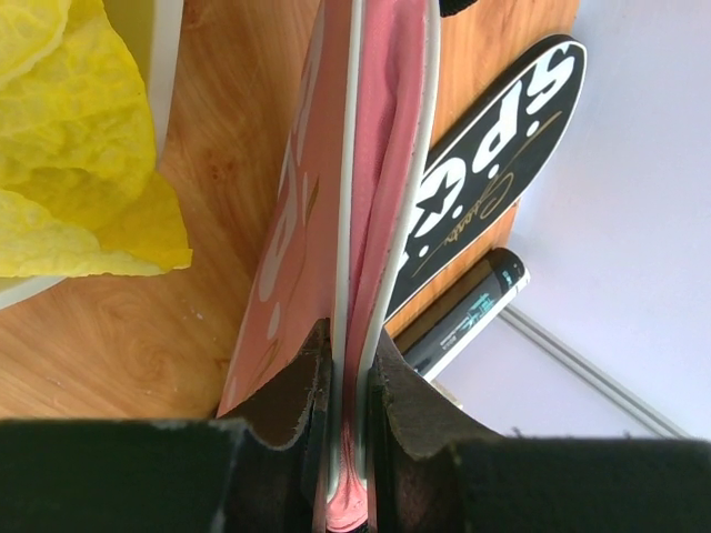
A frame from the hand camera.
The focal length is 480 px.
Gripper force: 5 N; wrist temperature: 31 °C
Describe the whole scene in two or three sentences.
A dark two-fingered gripper is at the edge of a pink pouch-like item with pale rims, above a wood-grain surface. Behind it are a black item with rounded ends and white lettering, and a dark cylindrical object. A crumpled yellow item sits in a white container on the left, and a pale surface fills the right side.
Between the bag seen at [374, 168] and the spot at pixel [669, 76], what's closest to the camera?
The bag seen at [374, 168].
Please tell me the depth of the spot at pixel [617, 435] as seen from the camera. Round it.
Roughly 35 in.
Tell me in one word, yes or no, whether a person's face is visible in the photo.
No
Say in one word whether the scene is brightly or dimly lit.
Brightly
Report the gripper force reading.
5 N
